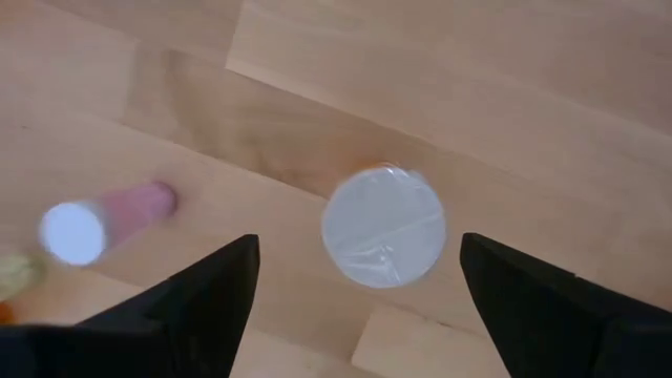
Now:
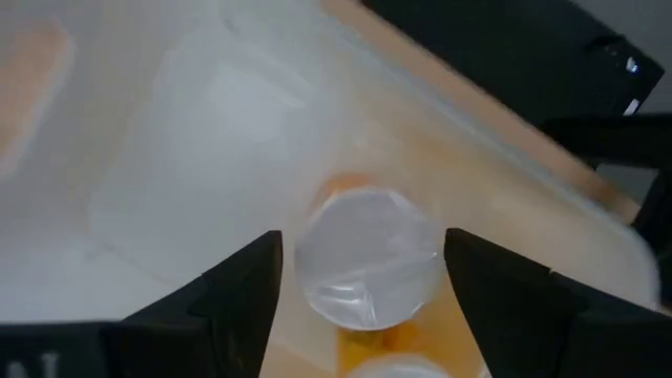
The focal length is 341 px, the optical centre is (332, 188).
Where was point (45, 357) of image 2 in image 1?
on the gripper
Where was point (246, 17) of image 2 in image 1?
out of view
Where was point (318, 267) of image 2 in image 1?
moved
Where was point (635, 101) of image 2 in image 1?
out of view
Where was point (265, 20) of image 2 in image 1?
out of view
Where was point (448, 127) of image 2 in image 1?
out of view
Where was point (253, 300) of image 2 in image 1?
on the gripper
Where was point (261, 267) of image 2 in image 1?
on the gripper
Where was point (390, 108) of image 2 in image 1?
out of view
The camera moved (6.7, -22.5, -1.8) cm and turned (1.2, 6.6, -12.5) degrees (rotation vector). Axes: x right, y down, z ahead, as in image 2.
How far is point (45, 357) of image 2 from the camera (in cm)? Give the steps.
In image 1: it moves with the camera, so can't triangulate
Depth by eye ≈ 3.4 cm
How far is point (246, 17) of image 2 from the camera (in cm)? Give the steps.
In image 1: out of view, so can't triangulate
Depth by eye ≈ 15.1 cm
